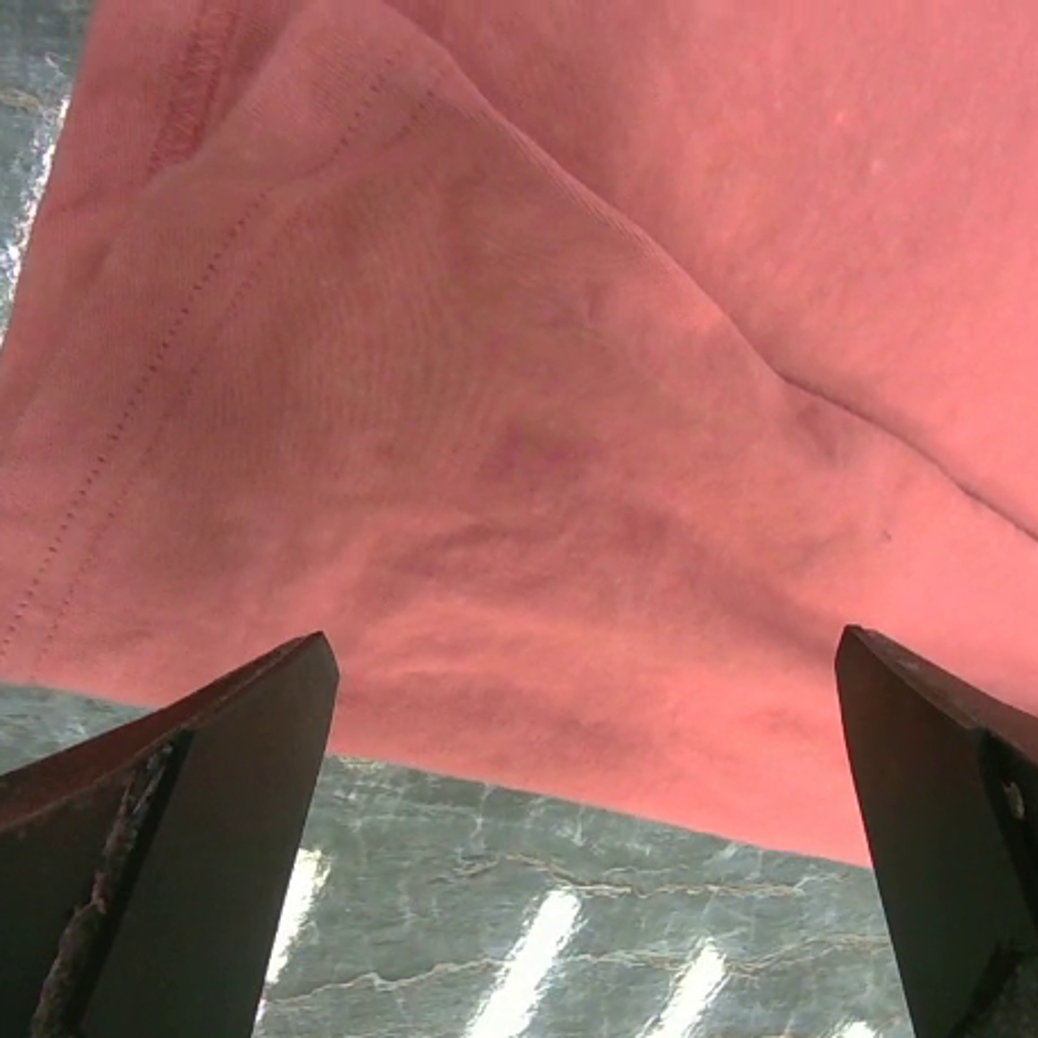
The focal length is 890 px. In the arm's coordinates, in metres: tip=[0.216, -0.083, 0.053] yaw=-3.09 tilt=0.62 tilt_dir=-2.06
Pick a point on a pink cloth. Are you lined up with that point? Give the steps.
Pink cloth: at (575, 356)
Spot straight below the gripper: (509, 562)
Error right in the picture ≈ 0.014 m
Error up in the picture ≈ 0.043 m
Picture right, in the arm's axes = (cos(yaw), sin(yaw)) = (cos(-3.09), sin(-3.09)) = (-0.999, -0.052)
Picture up, in the arm's axes = (-sin(yaw), cos(yaw)) = (0.052, -0.999)
Move = error right × picture right + error up × picture up = 0.014 × (-0.999, -0.052) + 0.043 × (0.052, -0.999) = (-0.012, -0.044) m
Target = tip + move = (0.216, -0.083) + (-0.012, -0.044) = (0.204, -0.127) m
Length of the move = √((-0.012)² + (-0.044)²) = 0.046 m
Lined up (within 0.02 m)? 0.046 ≥ 0.02, so no
